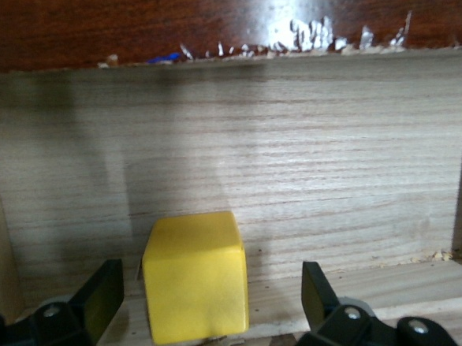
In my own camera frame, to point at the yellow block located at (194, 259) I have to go up.
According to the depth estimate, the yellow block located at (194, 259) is 5.7 inches from the camera.
